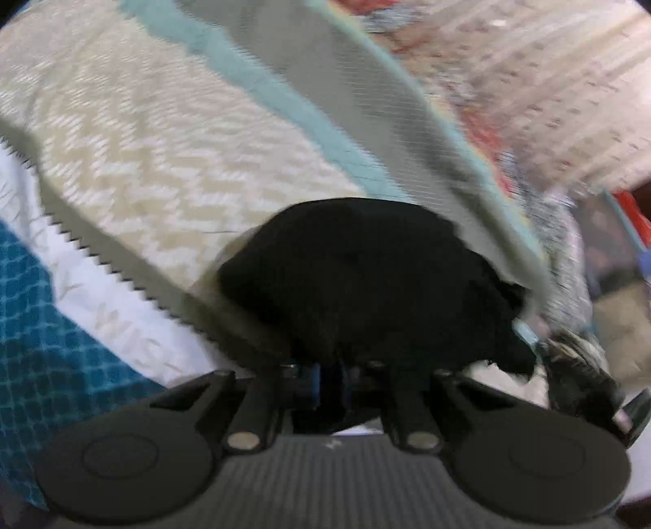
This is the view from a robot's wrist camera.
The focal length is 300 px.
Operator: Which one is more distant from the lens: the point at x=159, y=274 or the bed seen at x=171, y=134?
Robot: the bed seen at x=171, y=134
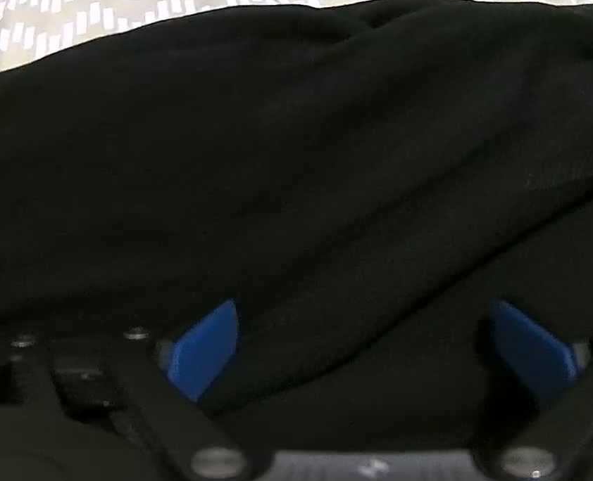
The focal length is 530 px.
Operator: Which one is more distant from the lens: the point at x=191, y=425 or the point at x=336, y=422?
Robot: the point at x=336, y=422
